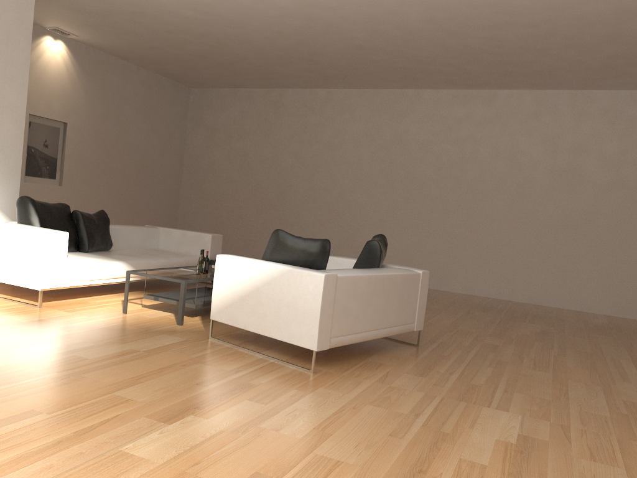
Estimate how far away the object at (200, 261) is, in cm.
577.6
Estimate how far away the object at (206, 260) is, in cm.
588.2
